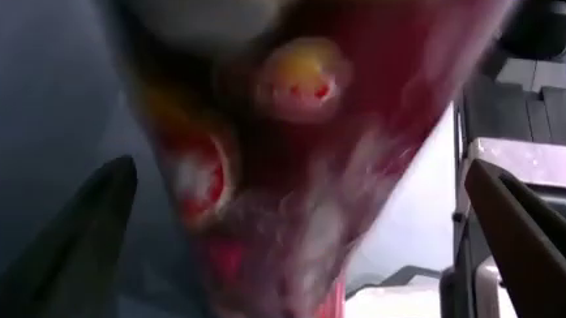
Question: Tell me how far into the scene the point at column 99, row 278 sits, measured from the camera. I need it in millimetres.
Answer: Roughly 99 mm

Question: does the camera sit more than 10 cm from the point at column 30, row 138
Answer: Yes

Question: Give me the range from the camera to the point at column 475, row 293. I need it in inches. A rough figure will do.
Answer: Roughly 15 in

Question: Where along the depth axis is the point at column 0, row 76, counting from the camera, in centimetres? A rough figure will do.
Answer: Roughly 28 cm

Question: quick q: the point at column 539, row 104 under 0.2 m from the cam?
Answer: No

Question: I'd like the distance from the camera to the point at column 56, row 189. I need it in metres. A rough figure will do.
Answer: Roughly 0.24 m

